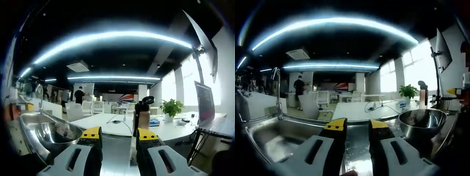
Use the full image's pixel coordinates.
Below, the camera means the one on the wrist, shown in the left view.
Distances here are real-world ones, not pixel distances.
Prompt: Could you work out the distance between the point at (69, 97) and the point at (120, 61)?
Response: 3.94 m

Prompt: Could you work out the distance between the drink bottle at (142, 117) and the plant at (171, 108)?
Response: 0.78 m

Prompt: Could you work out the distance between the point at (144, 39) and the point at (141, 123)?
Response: 2.56 m

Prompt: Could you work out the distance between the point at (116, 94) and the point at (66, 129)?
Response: 4.90 m

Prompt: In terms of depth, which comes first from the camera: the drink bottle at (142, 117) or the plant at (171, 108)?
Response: the drink bottle

